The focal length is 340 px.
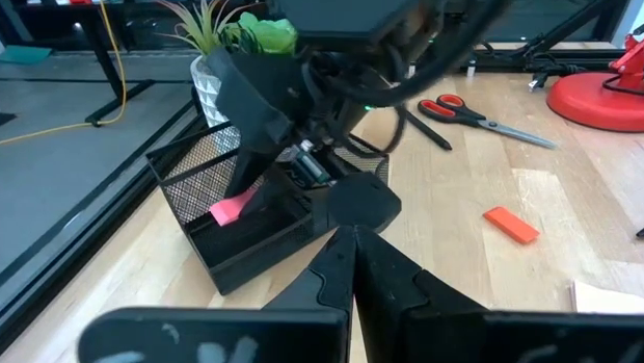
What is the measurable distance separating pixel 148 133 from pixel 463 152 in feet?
7.669

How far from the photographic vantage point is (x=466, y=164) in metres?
0.414

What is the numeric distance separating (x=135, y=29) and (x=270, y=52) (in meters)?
3.748

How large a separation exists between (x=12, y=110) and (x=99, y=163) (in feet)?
4.715

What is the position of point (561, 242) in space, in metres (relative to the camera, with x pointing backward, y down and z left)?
(-0.311, 0.057, -0.224)

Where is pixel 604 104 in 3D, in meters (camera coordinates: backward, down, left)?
(-0.450, -0.104, -0.381)

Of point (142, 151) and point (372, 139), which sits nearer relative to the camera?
point (372, 139)

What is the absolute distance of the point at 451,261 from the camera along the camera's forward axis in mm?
304

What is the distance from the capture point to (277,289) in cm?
29.2

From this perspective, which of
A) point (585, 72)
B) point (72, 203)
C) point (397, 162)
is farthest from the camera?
point (72, 203)

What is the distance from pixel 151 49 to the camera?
3.457 m

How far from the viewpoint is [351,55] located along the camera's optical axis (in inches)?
8.10

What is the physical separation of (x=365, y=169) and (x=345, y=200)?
0.178 meters

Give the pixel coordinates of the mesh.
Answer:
(194, 193)

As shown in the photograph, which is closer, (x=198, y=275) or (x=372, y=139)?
(x=198, y=275)

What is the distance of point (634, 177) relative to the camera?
37.5 centimetres

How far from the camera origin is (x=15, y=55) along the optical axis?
11.565 feet

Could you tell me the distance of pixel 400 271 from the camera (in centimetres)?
7.3
